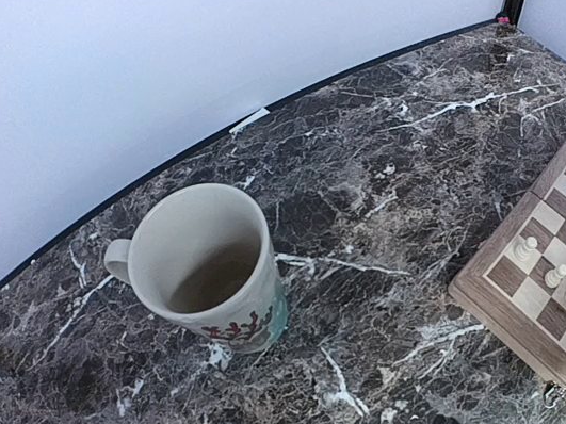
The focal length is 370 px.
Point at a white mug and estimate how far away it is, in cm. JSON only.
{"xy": [196, 261], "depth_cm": 28.2}
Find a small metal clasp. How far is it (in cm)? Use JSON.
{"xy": [554, 393], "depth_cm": 27.3}
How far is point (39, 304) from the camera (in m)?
0.347
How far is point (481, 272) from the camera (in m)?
0.311
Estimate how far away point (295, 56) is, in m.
0.448
